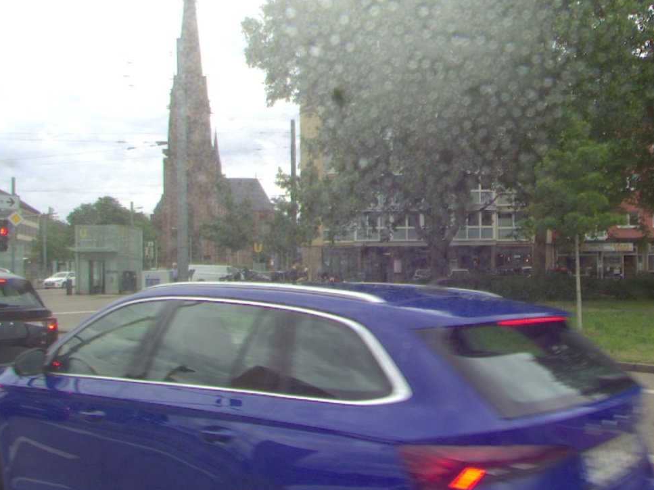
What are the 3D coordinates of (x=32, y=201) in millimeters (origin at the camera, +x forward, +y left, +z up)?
(25249, 10322, 1485)

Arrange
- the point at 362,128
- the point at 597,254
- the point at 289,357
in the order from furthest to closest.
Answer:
the point at 597,254 > the point at 362,128 > the point at 289,357

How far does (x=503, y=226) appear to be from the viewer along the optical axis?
51.7 meters

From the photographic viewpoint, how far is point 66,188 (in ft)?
142

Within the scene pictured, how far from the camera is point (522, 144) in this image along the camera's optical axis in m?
34.2

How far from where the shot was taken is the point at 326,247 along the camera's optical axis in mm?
43993

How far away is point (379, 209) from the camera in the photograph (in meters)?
45.3

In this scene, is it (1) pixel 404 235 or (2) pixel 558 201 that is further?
(1) pixel 404 235

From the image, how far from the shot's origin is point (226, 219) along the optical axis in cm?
3227

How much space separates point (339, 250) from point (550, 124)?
29520mm

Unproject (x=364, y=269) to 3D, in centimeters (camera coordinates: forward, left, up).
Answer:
(5409, -312, -193)

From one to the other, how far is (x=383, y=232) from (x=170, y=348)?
4207cm

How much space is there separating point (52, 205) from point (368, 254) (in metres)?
25.2

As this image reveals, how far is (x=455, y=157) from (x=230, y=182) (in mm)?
10802

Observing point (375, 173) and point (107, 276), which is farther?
point (107, 276)

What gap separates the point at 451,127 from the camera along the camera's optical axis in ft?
93.4

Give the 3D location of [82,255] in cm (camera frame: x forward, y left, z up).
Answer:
(4479, 1538, -66)

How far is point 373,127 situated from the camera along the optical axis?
94.4 feet

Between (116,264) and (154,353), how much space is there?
42.9 meters

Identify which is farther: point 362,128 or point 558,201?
point 362,128

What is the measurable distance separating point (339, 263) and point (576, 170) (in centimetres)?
3979

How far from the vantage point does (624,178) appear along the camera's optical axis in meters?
23.0

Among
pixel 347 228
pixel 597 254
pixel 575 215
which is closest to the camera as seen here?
pixel 575 215
